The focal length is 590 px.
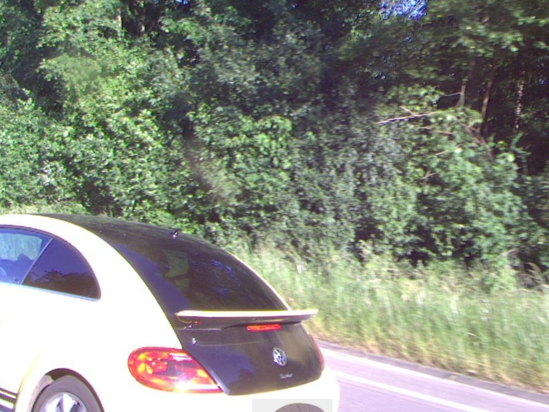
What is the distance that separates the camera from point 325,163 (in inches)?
509

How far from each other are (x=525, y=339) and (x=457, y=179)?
4895 millimetres

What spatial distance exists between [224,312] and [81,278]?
5.83 feet

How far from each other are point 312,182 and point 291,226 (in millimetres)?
1026

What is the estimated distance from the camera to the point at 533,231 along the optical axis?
415 inches

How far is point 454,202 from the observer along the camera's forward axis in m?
11.5

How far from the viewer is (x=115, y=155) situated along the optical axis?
17.0 m

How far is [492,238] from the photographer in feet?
36.0

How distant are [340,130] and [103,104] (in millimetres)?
8250

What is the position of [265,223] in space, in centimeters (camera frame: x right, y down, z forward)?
(-17, 38, 1335)

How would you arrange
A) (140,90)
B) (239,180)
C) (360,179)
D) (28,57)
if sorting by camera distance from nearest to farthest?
(360,179)
(239,180)
(140,90)
(28,57)

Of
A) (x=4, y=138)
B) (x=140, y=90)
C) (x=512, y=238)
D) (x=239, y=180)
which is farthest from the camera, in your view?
(x=4, y=138)

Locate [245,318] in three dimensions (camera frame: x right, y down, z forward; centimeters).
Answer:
(-13, 52, 283)

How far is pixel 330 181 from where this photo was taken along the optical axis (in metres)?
12.7

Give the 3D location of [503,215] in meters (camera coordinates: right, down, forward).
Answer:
(4.38, 0.17, 10.91)

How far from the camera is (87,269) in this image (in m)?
4.19

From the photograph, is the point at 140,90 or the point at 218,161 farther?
the point at 140,90

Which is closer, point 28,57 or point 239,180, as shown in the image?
point 239,180

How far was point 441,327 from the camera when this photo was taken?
26.8 ft

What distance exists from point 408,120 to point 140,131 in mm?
7174

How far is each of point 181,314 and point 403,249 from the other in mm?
9900

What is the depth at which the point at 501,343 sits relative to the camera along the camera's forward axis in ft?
25.4

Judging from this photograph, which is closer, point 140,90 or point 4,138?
point 140,90
